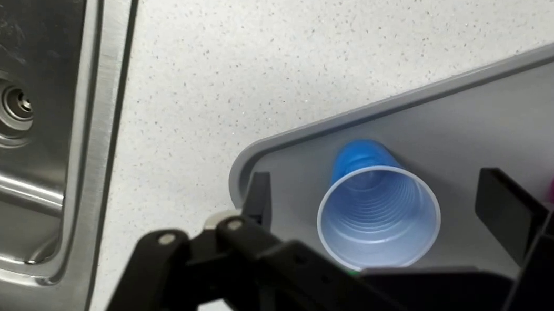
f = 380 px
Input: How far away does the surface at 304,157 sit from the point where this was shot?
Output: 0.404m.
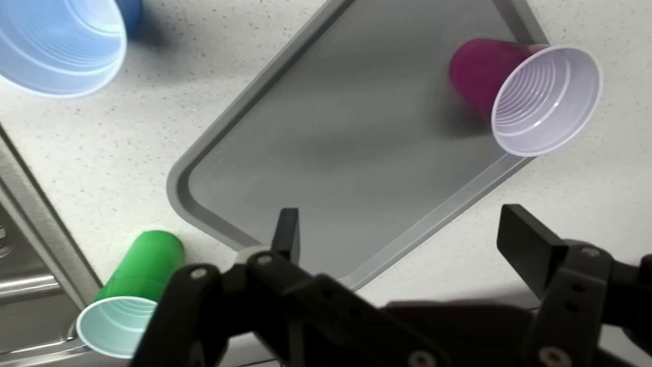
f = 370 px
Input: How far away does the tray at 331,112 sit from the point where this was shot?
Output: 0.399m.
